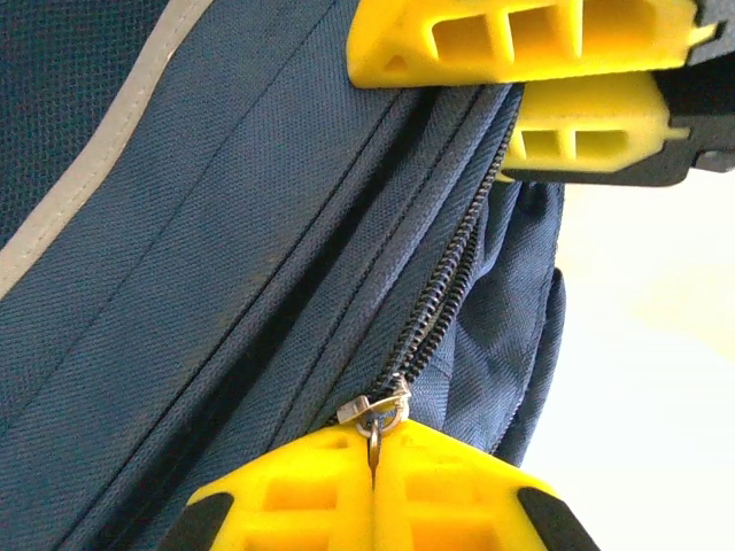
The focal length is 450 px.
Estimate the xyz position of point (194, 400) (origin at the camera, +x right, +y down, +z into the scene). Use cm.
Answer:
(-3.6, 2.6, 9.2)

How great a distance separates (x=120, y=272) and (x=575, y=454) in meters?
0.242

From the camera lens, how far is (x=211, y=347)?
0.095 meters

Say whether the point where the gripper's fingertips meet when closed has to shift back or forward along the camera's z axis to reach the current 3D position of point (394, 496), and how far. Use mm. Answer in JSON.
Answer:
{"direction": "back", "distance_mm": 32}

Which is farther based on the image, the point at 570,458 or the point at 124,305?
the point at 570,458

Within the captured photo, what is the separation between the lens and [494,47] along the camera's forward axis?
0.079 m

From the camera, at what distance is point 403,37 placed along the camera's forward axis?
8.1cm

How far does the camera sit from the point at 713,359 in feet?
0.932

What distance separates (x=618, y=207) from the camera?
0.939 feet

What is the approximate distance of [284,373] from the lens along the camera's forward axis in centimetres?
9.3

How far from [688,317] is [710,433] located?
0.071 m

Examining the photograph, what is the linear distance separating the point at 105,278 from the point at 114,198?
0.071ft

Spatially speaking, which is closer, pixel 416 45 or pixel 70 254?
pixel 416 45

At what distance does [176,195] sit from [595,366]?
0.797 feet

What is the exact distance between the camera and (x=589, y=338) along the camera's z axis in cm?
26.1

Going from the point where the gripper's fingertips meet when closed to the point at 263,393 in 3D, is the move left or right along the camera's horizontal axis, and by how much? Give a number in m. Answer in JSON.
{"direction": "left", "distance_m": 0.023}

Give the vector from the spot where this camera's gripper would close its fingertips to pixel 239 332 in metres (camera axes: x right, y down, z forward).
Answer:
(-0.028, -0.023, 0.001)

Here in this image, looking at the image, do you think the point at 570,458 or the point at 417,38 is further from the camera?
the point at 570,458

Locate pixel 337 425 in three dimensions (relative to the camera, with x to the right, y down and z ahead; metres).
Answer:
(-0.006, 0.029, 0.086)

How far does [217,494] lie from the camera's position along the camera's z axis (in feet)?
0.207

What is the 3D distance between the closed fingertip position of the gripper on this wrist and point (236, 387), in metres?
0.032

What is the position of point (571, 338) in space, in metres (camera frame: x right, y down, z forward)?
(0.117, 0.036, 0.258)

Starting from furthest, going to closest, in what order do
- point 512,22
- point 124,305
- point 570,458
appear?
point 570,458 > point 124,305 > point 512,22

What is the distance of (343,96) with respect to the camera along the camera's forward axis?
0.332 feet

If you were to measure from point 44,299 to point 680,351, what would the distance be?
1.062 feet

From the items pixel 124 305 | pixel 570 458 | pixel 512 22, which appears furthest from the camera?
pixel 570 458
